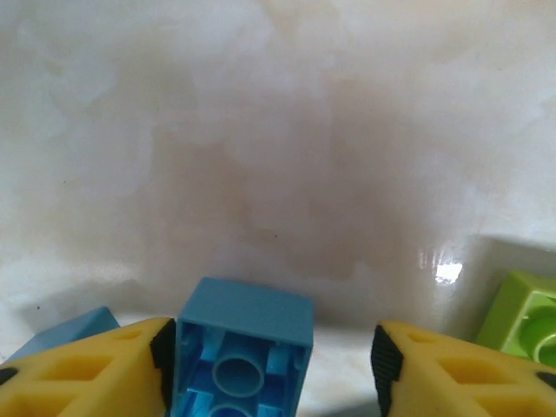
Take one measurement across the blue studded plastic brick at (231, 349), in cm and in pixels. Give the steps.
Real size ≈ 3.2 cm
Edges: (176, 346), (309, 355)
Apparent size = √((309 - 176)² + (355 - 346)²) = 133 px
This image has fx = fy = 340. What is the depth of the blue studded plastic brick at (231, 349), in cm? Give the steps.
Depth = focal length × real size / apparent size = 340 × 3.2 / 133 = 8.2 cm
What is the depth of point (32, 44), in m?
0.086
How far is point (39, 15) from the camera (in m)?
0.084
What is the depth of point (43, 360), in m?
0.067
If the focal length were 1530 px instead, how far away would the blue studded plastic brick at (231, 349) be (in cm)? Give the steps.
Depth = focal length × real size / apparent size = 1530 × 3.2 / 133 = 36.8 cm
